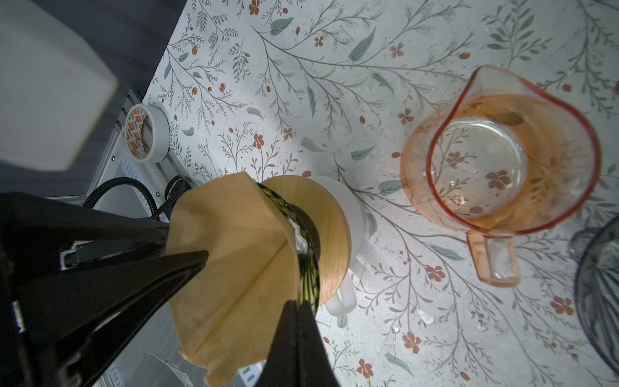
How far are you from the brown paper coffee filter at column 229, row 343? Measure from the fingertips. (in millimetres) Roughly is fine. Tell me briefly. -> Around 57 mm to the brown paper coffee filter at column 229, row 343.
offset fingertips→the tape roll at column 140, row 117, gripper frame, all three axes
(in millimetres) Roughly is fine. Tell me briefly. -> About 281 mm to the left, 18 mm up and 347 mm forward.
